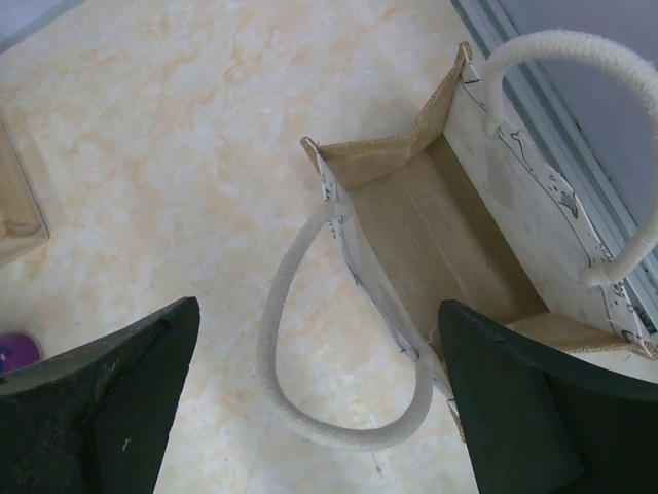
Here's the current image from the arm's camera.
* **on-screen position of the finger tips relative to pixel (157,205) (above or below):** below
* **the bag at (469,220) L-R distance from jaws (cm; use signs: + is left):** -14.2
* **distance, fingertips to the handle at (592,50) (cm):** 14.4
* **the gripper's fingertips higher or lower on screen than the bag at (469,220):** lower
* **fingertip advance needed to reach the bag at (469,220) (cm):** 19.4
